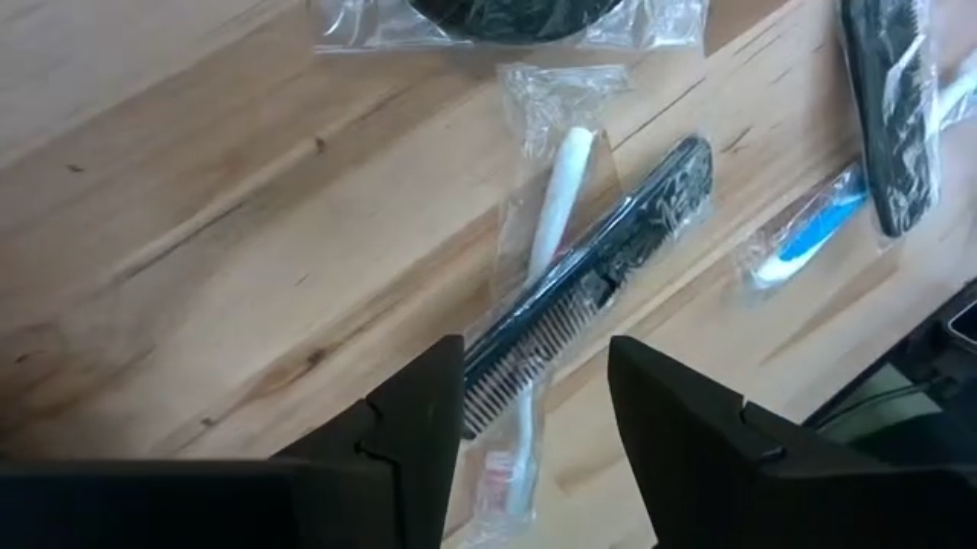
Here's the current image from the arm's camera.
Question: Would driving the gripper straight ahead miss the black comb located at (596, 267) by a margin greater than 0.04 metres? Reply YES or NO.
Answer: NO

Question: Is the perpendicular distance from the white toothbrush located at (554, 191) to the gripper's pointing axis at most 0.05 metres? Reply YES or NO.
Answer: YES

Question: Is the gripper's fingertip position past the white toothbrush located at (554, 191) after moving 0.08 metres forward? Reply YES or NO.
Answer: YES

